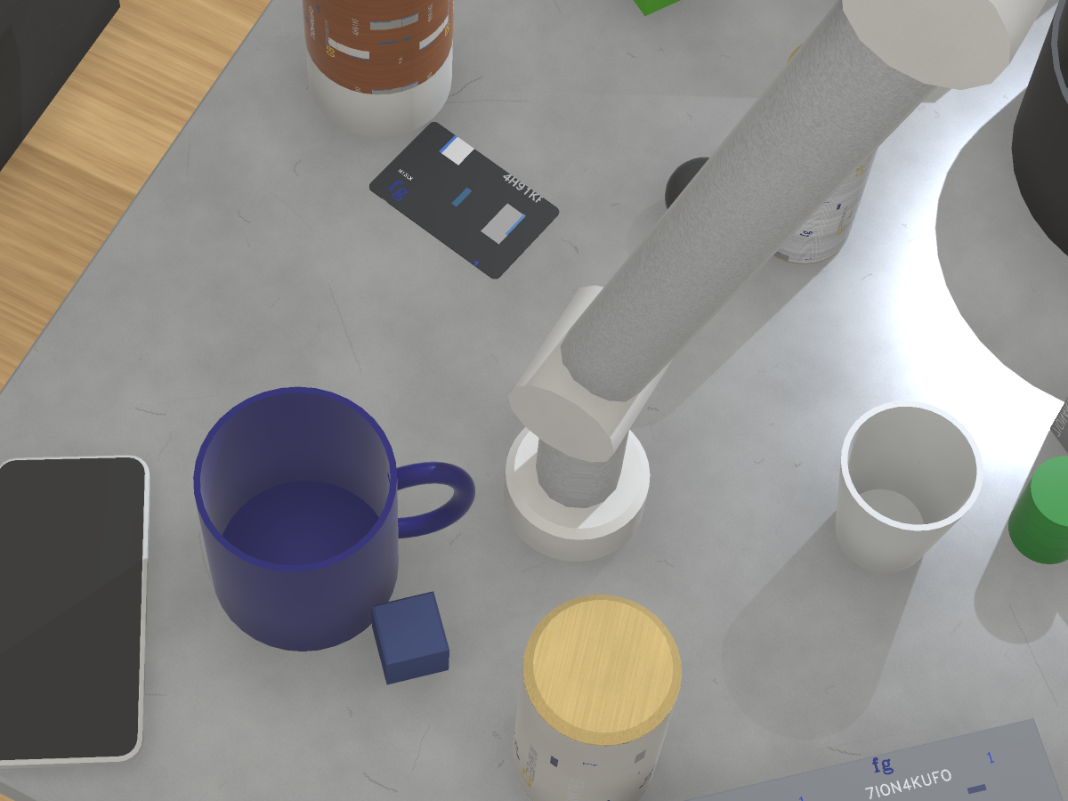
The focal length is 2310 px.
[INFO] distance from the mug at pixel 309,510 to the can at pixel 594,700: 219 millimetres
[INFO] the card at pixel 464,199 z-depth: 1190 millimetres
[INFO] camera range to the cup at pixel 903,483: 1116 millimetres
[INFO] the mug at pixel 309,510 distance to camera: 1105 millimetres
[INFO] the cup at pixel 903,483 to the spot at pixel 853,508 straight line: 71 millimetres
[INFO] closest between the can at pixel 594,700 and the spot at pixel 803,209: the spot at pixel 803,209
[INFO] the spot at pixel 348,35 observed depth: 1127 millimetres
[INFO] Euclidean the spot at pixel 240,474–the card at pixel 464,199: 206 millimetres
